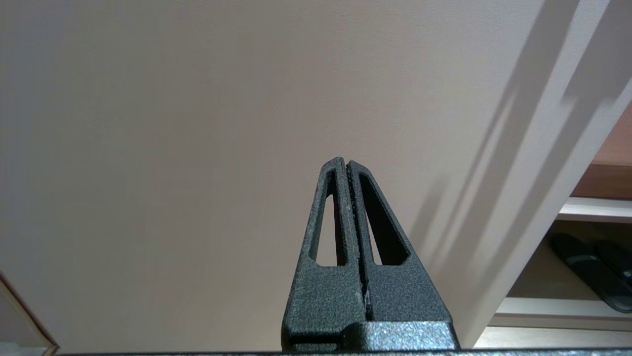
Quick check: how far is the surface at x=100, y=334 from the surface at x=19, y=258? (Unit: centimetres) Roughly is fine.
Approximately 24 cm
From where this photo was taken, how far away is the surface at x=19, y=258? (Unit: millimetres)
Approximately 542 mm
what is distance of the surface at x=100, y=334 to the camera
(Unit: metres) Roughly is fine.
Approximately 0.67 m
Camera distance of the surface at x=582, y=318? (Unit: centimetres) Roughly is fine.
Approximately 85 cm
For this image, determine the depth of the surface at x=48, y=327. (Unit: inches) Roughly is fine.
Approximately 26 in
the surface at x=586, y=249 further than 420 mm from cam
Yes
